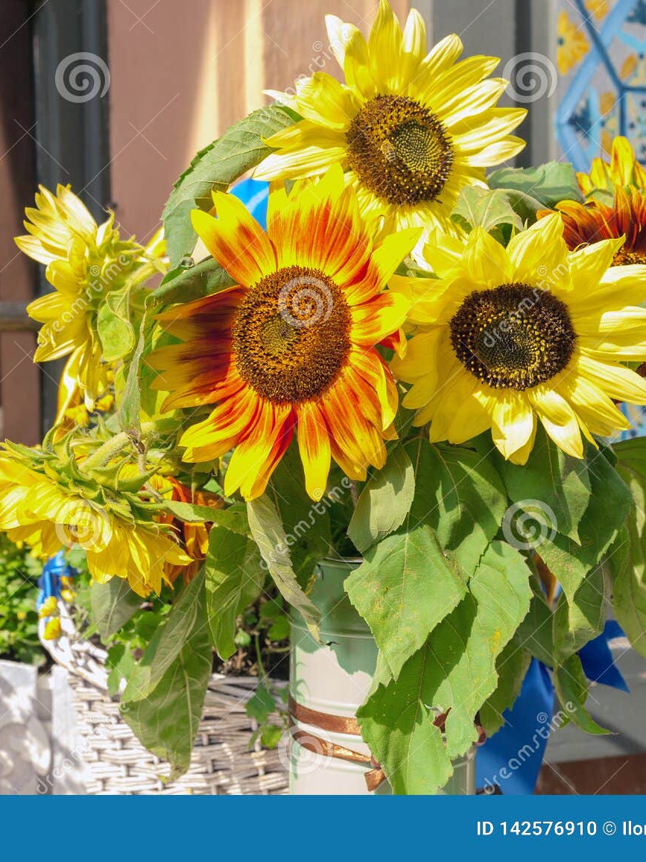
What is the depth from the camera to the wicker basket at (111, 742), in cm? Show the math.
Edge pixels: (53, 739), (286, 739)
True span parallel to the image plane ≈ 23.7 cm
Span in pixels = 286 - 53 = 233 px
Focal length ≈ 1080 px
Distance = focal length × true span / span in pixels = 1080 × 23.7 / 233 = 109.9 cm
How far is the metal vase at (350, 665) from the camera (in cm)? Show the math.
Edge pixels: (352, 560), (352, 794)
True span parallel to the image plane ≈ 16.6 cm
Span in pixels = 794 - 560 = 234 px
Distance = focal length × true span / span in pixels = 1080 × 16.6 / 234 = 76.6 cm
